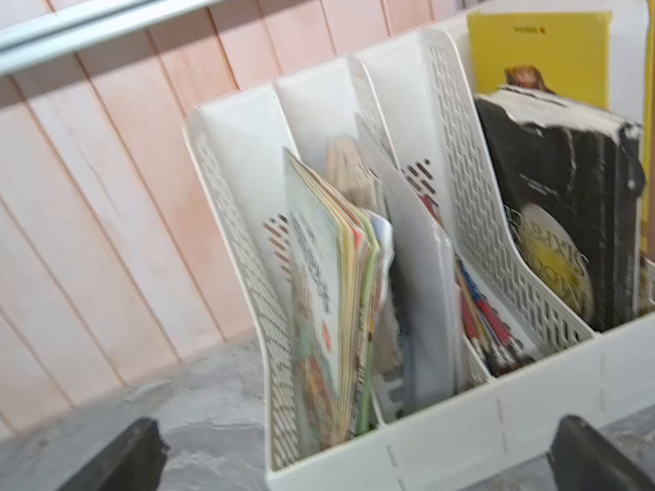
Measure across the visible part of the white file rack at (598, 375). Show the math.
Real size ≈ 36.2 cm
Edge pixels: (340, 58), (517, 463)
Size in the image = √((517 - 340)² + (463 - 58)²) = 442 px
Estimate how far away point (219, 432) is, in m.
0.42
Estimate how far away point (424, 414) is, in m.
0.26
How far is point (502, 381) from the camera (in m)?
0.27
